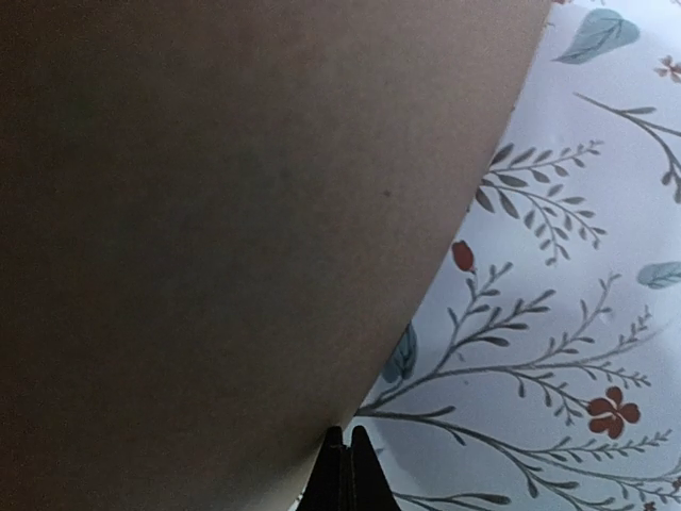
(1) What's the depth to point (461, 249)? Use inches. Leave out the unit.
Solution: 4.0
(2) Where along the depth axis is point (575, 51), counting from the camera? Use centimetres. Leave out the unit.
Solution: 8.8
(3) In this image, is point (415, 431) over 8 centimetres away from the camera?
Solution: yep
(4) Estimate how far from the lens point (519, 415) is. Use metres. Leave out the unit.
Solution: 0.084
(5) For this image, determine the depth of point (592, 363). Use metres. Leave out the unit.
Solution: 0.075
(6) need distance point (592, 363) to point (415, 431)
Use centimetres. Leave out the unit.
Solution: 5.5
